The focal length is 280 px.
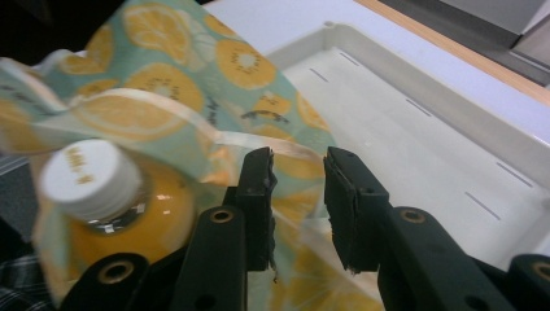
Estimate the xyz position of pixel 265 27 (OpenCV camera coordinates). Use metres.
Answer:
(-0.015, -0.202, 0.446)

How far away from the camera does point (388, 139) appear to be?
31.2 centimetres

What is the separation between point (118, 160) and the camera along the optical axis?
0.11 meters

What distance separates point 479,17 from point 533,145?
1.60 m

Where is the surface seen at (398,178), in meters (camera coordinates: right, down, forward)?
(0.126, 0.023, 0.285)

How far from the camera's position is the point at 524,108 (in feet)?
1.09

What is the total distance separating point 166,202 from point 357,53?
34.1 centimetres

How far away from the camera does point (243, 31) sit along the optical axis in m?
0.44

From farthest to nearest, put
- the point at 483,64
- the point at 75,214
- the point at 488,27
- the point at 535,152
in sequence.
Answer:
the point at 488,27
the point at 483,64
the point at 535,152
the point at 75,214

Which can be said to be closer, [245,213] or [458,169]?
[245,213]

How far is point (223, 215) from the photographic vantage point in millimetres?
72

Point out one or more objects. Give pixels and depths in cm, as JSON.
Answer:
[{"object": "tray", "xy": [414, 122], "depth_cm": 32.3}]

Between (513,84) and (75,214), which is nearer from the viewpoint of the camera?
(75,214)

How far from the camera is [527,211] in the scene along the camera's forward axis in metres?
0.26

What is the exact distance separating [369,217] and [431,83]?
302 millimetres

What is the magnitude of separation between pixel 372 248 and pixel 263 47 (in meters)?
0.39

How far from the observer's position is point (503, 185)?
274 millimetres

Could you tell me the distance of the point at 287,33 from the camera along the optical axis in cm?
43.7
